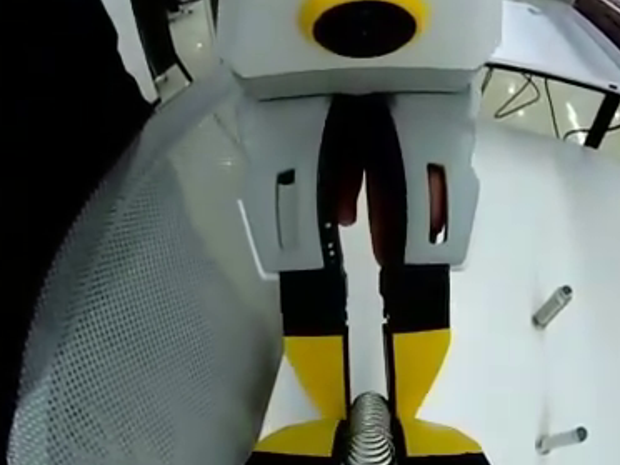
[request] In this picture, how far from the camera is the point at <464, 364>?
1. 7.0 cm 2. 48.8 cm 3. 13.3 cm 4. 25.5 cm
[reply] 4
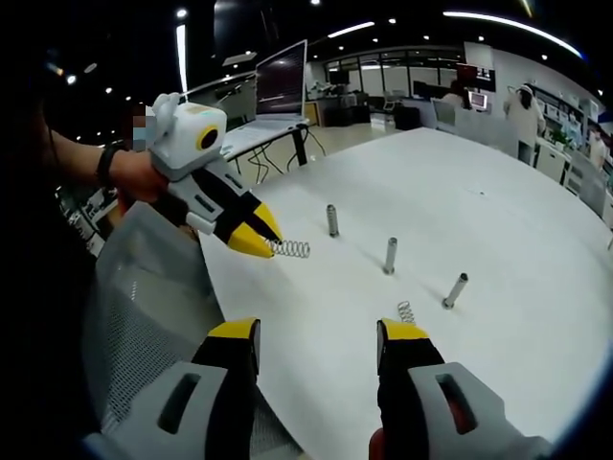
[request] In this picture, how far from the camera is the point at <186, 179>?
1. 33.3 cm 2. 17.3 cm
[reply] 2
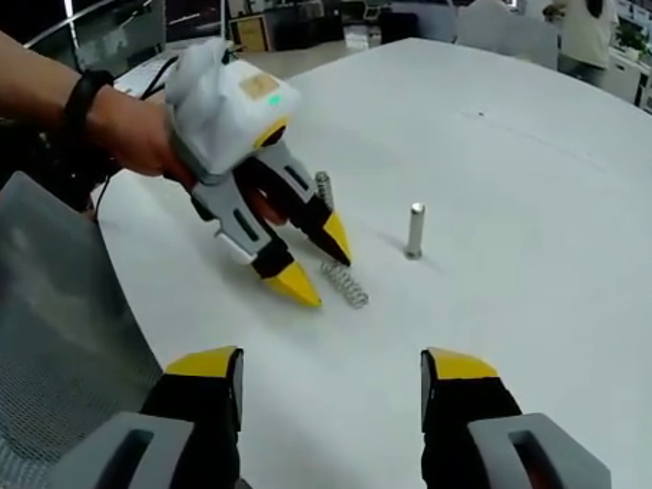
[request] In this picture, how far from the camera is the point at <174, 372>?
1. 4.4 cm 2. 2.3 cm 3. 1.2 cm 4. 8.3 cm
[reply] 4
